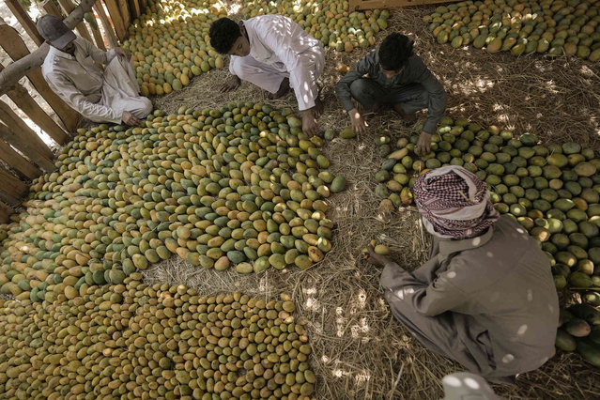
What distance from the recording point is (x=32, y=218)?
118 inches

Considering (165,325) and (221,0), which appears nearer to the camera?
(165,325)

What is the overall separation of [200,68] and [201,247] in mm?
2526

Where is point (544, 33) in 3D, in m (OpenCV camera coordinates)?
(2.38, -1.62, 3.15)

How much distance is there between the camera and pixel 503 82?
3.12 meters

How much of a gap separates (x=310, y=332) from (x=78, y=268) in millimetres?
1905

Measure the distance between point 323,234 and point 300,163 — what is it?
2.25 feet

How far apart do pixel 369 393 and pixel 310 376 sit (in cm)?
37

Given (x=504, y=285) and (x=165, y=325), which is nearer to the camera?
(x=504, y=285)

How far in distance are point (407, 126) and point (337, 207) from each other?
1066 millimetres

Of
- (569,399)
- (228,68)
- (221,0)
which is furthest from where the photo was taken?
(221,0)

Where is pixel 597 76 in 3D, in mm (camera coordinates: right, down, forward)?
(2707, -1123, 2945)

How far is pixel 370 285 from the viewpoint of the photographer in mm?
2297

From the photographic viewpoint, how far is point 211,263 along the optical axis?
248 cm

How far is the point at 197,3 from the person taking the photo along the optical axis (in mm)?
4594

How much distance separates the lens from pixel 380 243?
2.44 meters

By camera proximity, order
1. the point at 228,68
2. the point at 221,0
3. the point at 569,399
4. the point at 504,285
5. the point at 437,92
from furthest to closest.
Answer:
the point at 221,0, the point at 228,68, the point at 437,92, the point at 569,399, the point at 504,285

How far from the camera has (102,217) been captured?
279 centimetres

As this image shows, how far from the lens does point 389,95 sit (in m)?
2.88

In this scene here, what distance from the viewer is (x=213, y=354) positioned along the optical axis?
2.09 m

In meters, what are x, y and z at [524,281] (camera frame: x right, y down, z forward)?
(1.02, 0.37, 1.48)

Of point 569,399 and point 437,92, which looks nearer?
point 569,399

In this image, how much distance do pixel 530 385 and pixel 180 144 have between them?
10.5 feet
